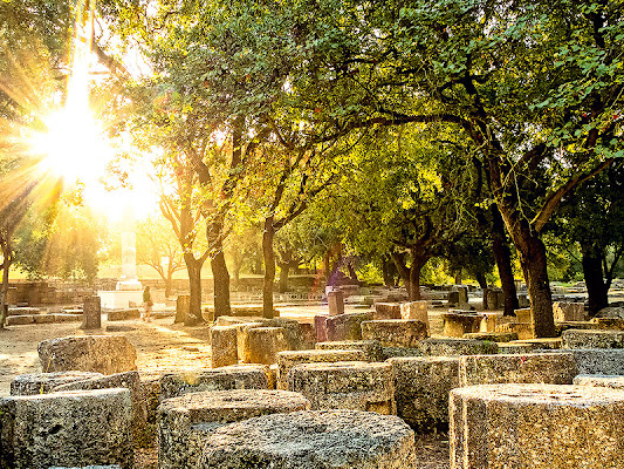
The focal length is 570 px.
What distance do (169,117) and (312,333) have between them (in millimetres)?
4546

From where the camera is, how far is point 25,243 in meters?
40.5

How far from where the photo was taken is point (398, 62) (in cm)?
924

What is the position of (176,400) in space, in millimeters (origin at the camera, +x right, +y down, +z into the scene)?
(-866, 1056, 3608)

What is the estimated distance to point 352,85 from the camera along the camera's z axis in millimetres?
9186

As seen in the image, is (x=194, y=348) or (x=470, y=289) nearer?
(x=194, y=348)

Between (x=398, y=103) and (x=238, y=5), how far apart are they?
3285mm

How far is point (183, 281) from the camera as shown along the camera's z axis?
49.3 meters

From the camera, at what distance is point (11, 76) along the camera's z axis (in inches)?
633

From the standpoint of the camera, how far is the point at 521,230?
935cm

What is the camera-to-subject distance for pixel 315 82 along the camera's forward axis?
857 centimetres

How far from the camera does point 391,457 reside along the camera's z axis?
241 centimetres

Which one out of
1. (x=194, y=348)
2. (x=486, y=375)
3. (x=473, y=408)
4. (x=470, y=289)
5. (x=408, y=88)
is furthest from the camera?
(x=470, y=289)

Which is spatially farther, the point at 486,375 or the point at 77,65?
the point at 77,65

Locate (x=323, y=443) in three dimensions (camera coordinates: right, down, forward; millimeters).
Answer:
(50, 900, 2460)

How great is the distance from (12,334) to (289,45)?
1602 centimetres

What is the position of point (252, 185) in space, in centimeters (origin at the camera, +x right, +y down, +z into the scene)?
(-111, -90, 1057)

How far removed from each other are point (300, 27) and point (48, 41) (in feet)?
29.0

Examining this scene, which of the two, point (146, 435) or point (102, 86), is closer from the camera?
point (146, 435)

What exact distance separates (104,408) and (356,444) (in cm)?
200

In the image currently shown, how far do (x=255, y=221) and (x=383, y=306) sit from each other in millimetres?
4057

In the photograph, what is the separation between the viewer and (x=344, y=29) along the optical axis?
27.3 ft

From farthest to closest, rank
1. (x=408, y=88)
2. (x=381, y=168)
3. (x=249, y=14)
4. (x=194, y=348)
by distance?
(x=381, y=168), (x=194, y=348), (x=408, y=88), (x=249, y=14)
